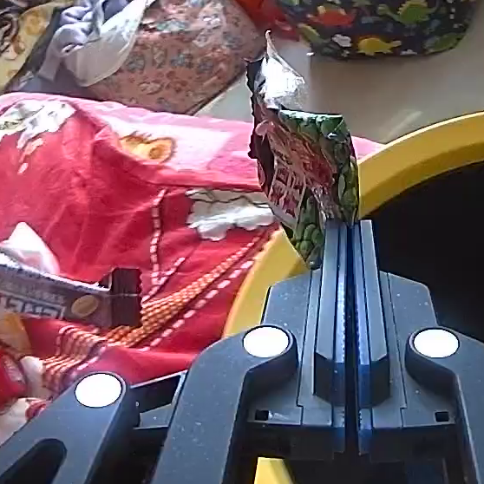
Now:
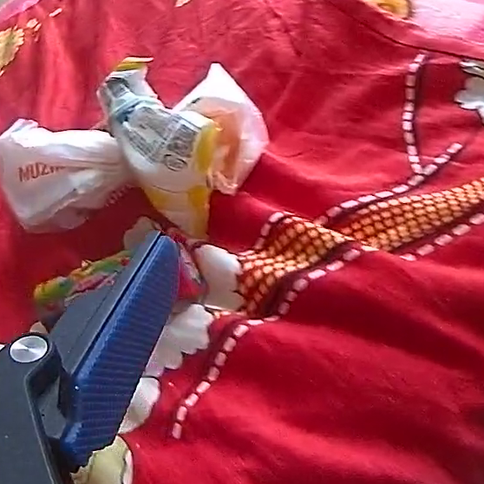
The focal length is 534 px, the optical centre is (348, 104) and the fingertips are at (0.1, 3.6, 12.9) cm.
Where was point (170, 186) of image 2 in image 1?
out of view
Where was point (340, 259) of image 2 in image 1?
[96, 355]
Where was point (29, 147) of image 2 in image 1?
out of view
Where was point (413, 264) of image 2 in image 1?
[142, 353]
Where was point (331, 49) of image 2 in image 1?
[106, 196]
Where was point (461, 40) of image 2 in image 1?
[192, 172]
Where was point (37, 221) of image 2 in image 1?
out of view
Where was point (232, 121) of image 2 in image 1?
[34, 264]
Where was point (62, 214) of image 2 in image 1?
out of view
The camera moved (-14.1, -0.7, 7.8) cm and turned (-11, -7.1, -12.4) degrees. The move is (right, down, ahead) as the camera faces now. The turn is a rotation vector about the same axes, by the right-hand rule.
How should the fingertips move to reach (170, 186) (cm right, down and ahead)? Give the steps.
Match in image 1: out of view, so can't triangulate
Depth ≈ 26.7 cm
Right of the camera ≈ -9.3 cm
Down from the camera ≈ 4.3 cm
Offset = (right, down, depth) − fingertips = (-9.3, 4.3, 26.7) − (0.1, 3.6, 12.9) = (-9.4, 0.7, 13.8) cm
Would the fingertips close on that exact spot? no
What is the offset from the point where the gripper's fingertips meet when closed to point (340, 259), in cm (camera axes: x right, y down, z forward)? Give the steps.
Match in image 1: (96, 355)
Lens distortion: too large to triangulate
Depth ≈ 24.2 cm
Right of the camera ≈ -0.4 cm
Down from the camera ≈ 7.3 cm
Offset = (right, down, depth) − fingertips = (-0.4, 7.3, 24.2) − (0.1, 3.6, 12.9) = (-0.5, 3.7, 11.3) cm
Would the fingertips close on that exact spot? no
